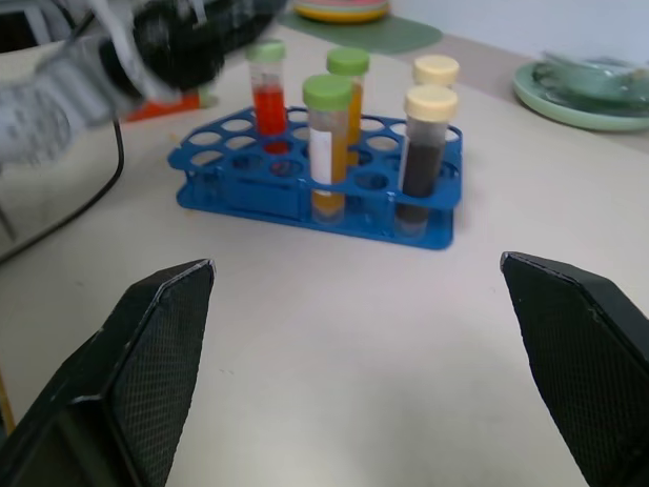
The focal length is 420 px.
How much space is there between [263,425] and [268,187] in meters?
0.179

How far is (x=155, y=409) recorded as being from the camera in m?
0.066

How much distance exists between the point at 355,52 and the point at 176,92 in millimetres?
141

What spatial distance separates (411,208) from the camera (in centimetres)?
30.9

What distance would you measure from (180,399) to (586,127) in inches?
21.78

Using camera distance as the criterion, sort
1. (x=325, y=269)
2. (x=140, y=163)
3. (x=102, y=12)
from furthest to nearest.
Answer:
1. (x=140, y=163)
2. (x=325, y=269)
3. (x=102, y=12)

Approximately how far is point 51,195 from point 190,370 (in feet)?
1.244

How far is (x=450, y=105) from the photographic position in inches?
9.76

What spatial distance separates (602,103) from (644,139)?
62 millimetres

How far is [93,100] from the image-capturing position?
28.0cm

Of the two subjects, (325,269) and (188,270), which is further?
(325,269)

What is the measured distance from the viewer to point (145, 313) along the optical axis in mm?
68

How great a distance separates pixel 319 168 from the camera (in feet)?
0.994

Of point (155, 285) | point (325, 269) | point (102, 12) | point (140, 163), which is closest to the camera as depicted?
point (155, 285)

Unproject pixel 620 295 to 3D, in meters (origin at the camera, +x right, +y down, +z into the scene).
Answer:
(0.051, 0.009, 0.071)

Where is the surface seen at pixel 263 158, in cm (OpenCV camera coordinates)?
(-5.2, -7.1, 34.8)

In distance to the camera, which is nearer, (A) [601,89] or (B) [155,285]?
(B) [155,285]

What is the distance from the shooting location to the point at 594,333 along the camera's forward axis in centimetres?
6.8

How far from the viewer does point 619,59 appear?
1.899 feet

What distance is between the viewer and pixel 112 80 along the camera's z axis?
276 millimetres

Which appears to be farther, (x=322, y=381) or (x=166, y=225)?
(x=166, y=225)

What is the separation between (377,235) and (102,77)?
225mm

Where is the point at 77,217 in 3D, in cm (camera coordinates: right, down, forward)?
(-21.6, -2.3, 35.6)
